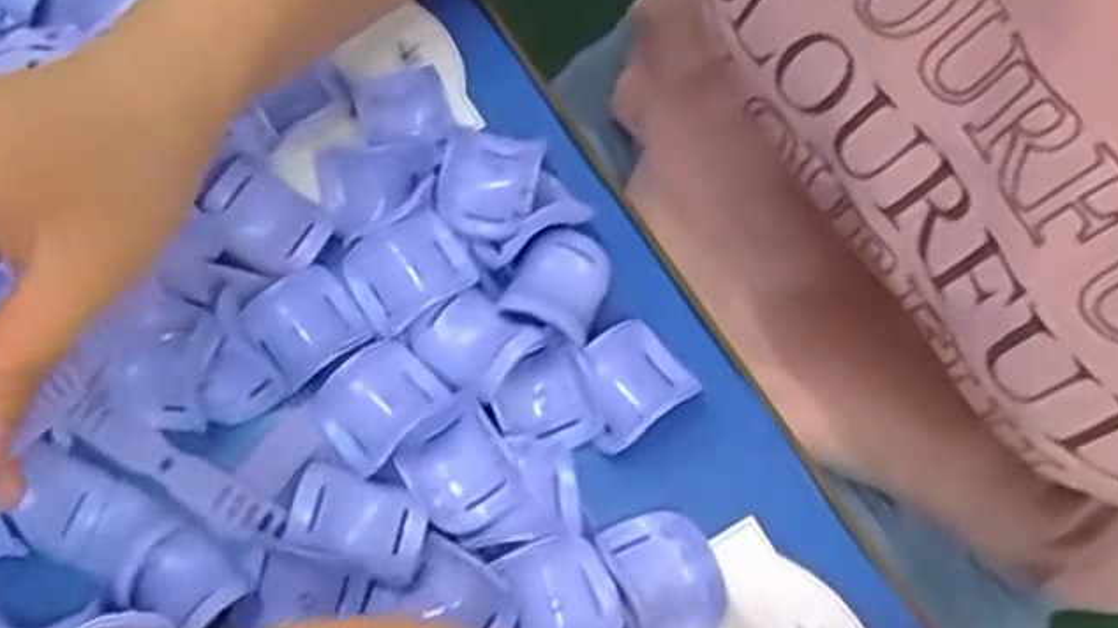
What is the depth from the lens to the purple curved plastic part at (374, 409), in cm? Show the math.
Opposite edges: (327, 442), (431, 370)
Physical size across the line of sight ~ 3.9 cm
Size in pixels = sqrt((431 - 327)**2 + (442 - 370)**2) = 126 px
Focal length ~ 1060 px
Depth = focal length * physical size / size in pixels = 1060 * 3.9 / 126 = 32.8 cm
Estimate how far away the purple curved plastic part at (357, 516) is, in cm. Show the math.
Opposite edges: (290, 499), (424, 549)
Physical size across the line of sight ~ 4.2 cm
Size in pixels = sqrt((424 - 290)**2 + (549 - 499)**2) = 143 px
Depth = focal length * physical size / size in pixels = 1060 * 4.2 / 143 = 31.1 cm
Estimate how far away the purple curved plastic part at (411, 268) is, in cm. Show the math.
Opposite edges: (357, 300), (457, 237)
Physical size across the line of sight ~ 3.8 cm
Size in pixels = sqrt((457 - 357)**2 + (300 - 237)**2) = 118 px
Depth = focal length * physical size / size in pixels = 1060 * 3.8 / 118 = 34.1 cm
